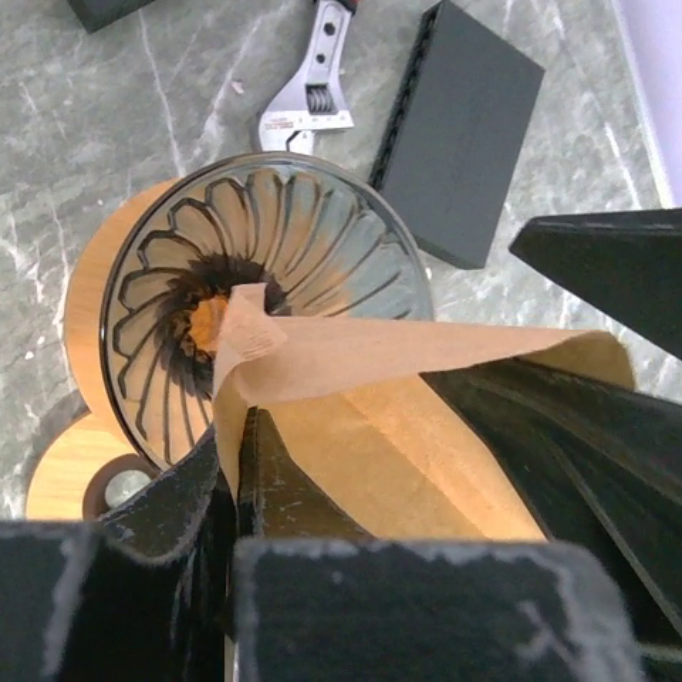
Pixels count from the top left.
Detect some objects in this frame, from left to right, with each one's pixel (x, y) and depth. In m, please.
adjustable wrench: [311, 101]; 0.393 m
black box: [455, 132]; 0.427 m

